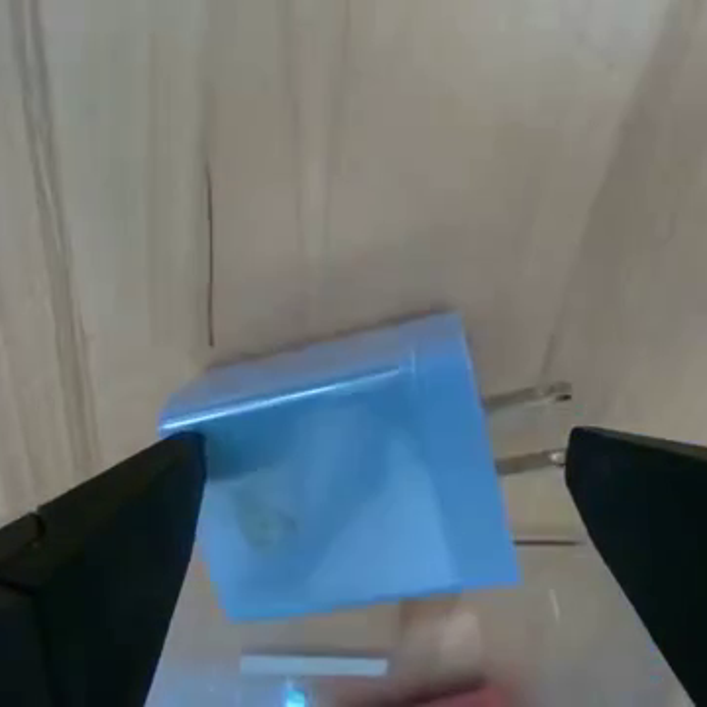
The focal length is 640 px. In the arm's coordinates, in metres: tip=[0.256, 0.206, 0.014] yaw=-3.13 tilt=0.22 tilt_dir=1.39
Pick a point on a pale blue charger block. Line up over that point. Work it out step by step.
Pale blue charger block: at (350, 511)
Spot straight below the gripper: (395, 453)
Offset right in the picture: about -0.007 m
Offset up in the picture: about -0.012 m
Picture right, in the arm's axes = (cos(yaw), sin(yaw)) = (cos(-3.13), sin(-3.13)) = (-1.000, -0.012)
Picture up, in the arm's axes = (-sin(yaw), cos(yaw)) = (0.012, -1.000)
Move = offset right * picture right + offset up * picture up = -0.007 * (-1.000, -0.012) + (-0.012) * (0.012, -1.000) = (0.007, 0.012) m
Goal = tip + move = (0.256, 0.206) + (0.007, 0.012) = (0.263, 0.218) m
Length of the move = sqrt(0.007^2 + 0.012^2) = 0.014 m
Lined up before moving (within 0.02 m)? 0.014 < 0.02, so yes
